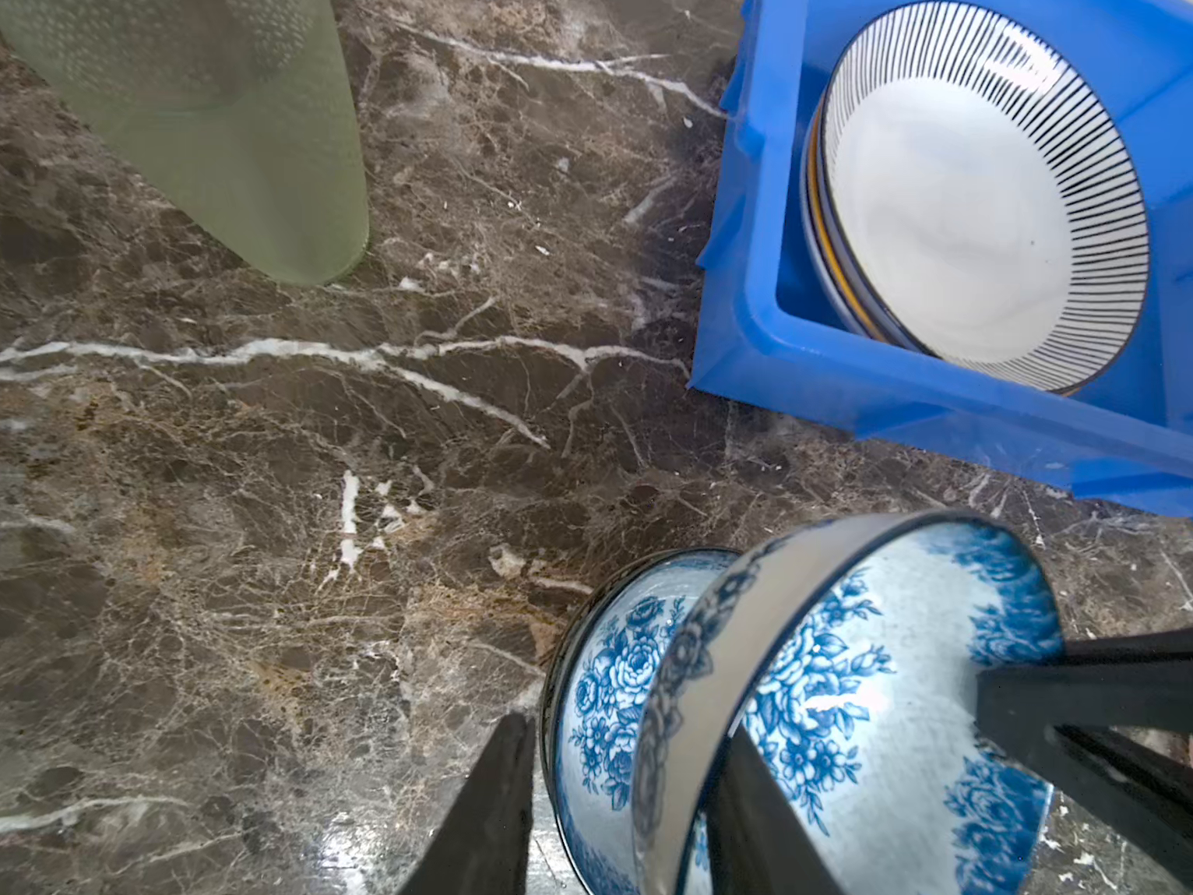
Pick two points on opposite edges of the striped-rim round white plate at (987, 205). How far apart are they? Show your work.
Physical size ~ 20.3 cm
Opposite edges: (863, 28), (1108, 364)
Size in the image = sqrt((1108 - 863)**2 + (364 - 28)**2) = 416 px
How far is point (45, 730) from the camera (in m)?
0.198
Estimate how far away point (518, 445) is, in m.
0.256
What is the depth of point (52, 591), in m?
0.206
